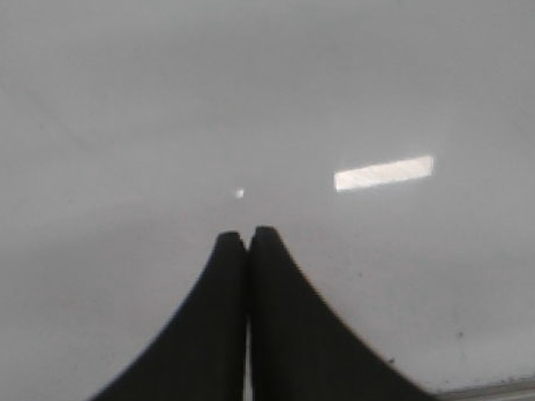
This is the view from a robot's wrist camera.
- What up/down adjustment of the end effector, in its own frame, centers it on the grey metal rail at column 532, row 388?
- down 0.072 metres
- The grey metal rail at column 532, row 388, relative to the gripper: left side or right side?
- right
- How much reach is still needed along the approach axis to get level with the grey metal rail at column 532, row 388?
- roughly 0.038 metres
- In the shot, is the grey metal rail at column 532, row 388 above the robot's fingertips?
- no
